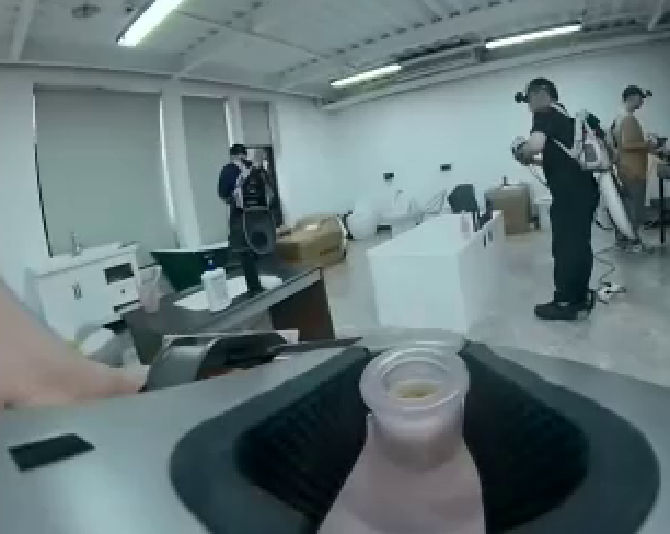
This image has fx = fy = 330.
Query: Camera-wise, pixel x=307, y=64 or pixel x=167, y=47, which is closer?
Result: pixel x=167, y=47
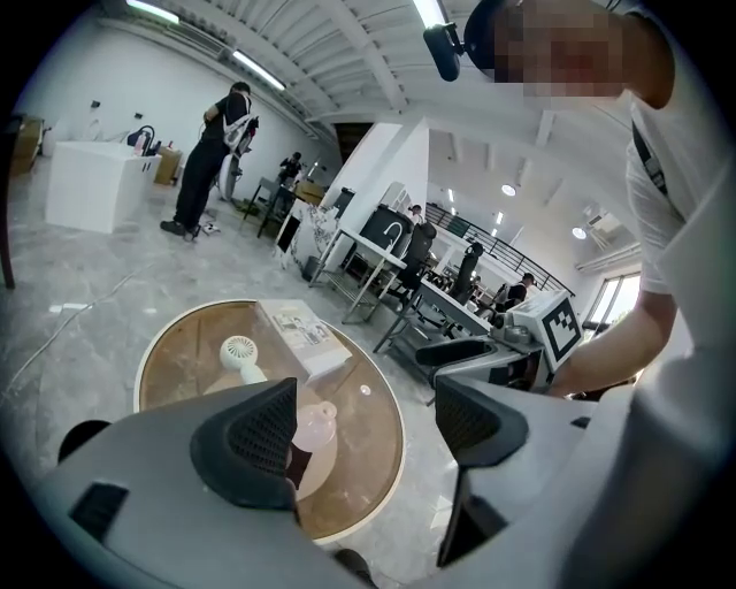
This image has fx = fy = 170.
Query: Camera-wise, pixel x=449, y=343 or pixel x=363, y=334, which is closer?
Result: pixel x=449, y=343
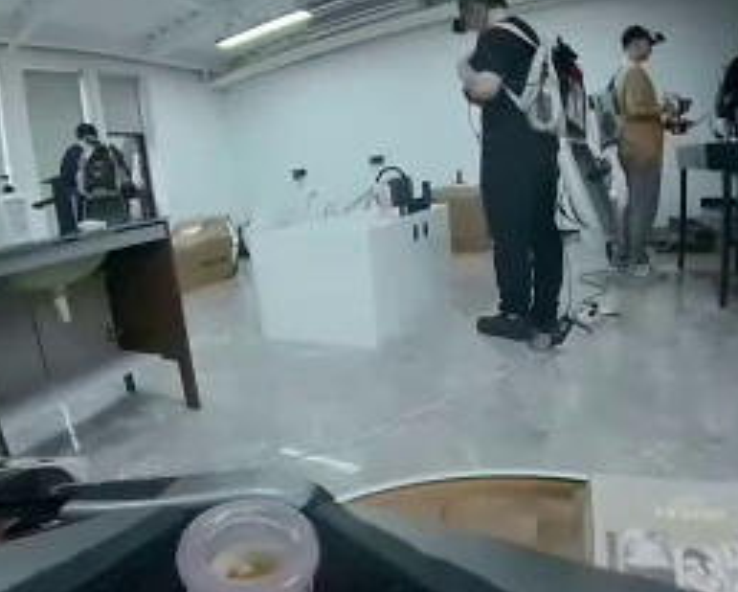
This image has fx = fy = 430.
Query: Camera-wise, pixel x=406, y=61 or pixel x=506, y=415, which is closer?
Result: pixel x=506, y=415
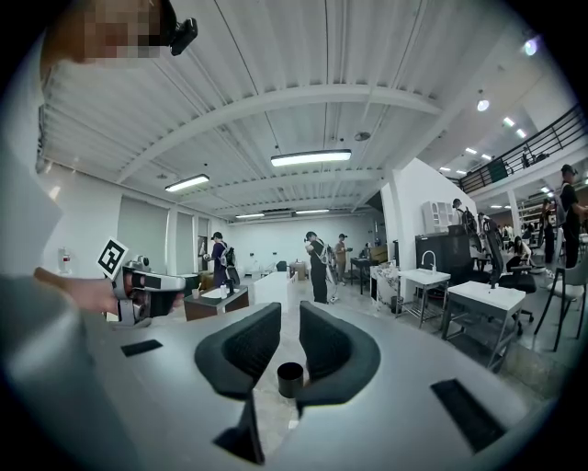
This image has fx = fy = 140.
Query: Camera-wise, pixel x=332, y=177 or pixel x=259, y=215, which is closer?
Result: pixel x=332, y=177
